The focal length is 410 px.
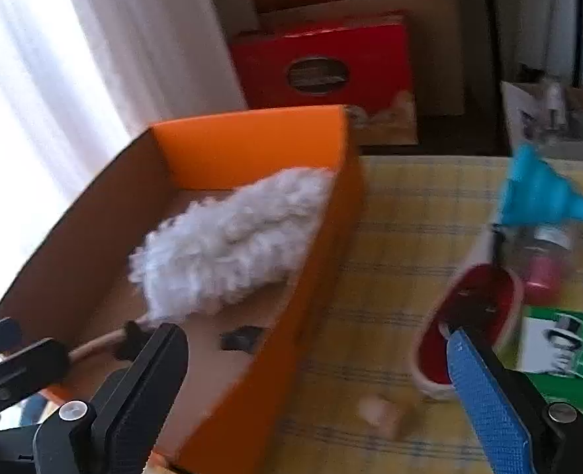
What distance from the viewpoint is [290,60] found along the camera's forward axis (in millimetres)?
654

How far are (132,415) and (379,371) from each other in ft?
0.71

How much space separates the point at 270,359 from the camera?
20.7cm

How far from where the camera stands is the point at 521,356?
19.9 centimetres

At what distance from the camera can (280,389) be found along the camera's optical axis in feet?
0.76

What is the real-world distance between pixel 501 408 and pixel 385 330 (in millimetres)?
215

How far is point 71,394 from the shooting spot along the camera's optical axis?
0.31 m

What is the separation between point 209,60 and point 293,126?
291mm

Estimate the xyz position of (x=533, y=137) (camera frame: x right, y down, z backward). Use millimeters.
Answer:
(407, -166, -584)

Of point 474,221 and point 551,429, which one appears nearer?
point 551,429

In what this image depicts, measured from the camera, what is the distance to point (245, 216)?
0.31 metres

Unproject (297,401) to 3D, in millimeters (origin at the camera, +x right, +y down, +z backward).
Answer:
(3, 113, -264)

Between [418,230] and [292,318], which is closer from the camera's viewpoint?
[292,318]

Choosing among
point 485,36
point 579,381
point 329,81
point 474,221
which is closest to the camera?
point 579,381

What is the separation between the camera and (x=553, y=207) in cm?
24.6

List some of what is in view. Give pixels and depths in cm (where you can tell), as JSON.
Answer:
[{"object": "pink-capped bottle", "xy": [546, 262], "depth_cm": 24.9}, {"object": "box", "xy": [307, 308]}, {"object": "blue funnel", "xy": [539, 189], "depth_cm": 24.6}]

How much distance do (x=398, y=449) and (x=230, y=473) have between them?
0.10 meters

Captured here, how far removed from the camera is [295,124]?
0.36m
